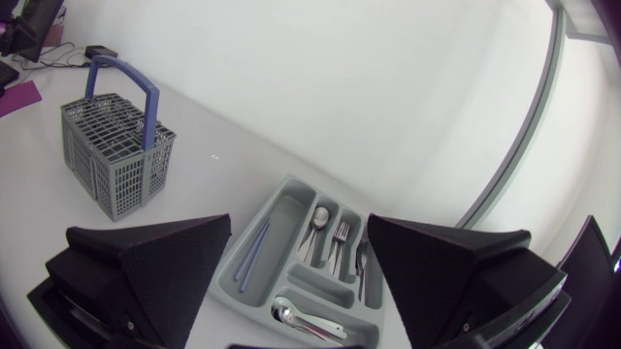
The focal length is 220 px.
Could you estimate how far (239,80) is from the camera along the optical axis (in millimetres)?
751

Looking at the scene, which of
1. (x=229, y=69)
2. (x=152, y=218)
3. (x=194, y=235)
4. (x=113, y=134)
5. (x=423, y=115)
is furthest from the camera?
(x=229, y=69)

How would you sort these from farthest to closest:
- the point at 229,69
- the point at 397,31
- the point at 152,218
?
the point at 229,69, the point at 397,31, the point at 152,218

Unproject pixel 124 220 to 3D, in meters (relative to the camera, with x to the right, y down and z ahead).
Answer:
(-0.280, 0.091, 0.258)

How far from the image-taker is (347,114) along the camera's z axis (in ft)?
2.413

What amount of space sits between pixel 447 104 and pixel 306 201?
2.012 feet

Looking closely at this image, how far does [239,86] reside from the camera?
2.493 feet

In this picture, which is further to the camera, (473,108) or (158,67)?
(158,67)

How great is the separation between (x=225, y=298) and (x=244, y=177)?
1.127 feet

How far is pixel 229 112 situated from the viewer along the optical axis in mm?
801

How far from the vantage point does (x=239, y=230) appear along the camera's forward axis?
1.274 feet

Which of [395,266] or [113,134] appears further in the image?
[113,134]

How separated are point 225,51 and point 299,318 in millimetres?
839

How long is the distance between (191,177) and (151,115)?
236mm

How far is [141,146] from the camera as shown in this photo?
0.249 m

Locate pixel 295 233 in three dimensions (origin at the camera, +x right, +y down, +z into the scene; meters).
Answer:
(-0.012, 0.137, 0.419)

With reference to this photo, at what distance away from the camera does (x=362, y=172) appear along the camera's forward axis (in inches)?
31.45

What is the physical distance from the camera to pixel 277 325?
0.227 metres

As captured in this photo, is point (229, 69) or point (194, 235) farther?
point (229, 69)

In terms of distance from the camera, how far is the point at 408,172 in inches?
30.22

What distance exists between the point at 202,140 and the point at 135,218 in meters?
0.351

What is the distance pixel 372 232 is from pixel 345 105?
68.0cm

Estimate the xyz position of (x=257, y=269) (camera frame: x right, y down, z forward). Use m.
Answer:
(-0.073, 0.176, 0.329)
